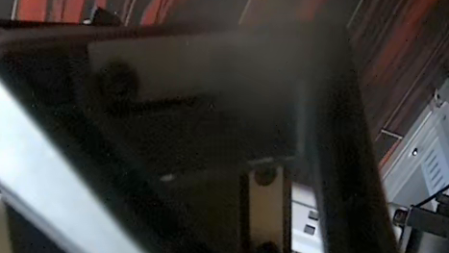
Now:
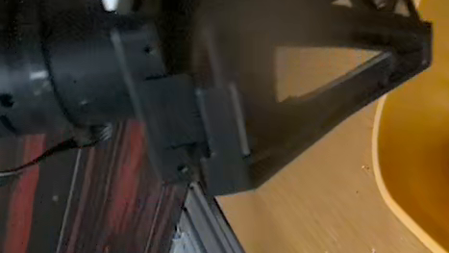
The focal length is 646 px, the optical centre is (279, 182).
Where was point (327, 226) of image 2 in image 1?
out of view
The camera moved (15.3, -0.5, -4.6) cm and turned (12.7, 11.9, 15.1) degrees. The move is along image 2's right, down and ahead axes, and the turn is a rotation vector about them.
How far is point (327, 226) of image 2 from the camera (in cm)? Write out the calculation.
Same point in image 1: out of view, so can't triangulate
Depth: about 54.1 cm
